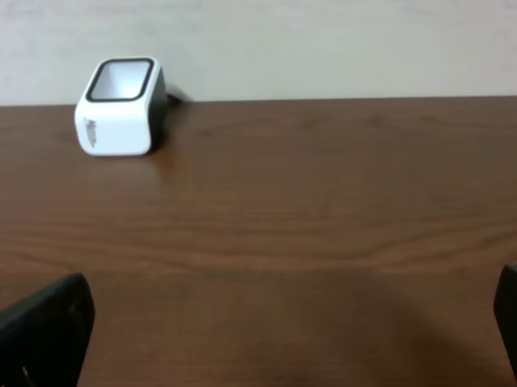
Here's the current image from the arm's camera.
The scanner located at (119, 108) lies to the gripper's left.
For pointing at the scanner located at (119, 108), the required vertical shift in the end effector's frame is down.
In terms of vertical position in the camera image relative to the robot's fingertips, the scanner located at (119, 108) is further up.
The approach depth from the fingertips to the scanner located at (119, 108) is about 366 mm.
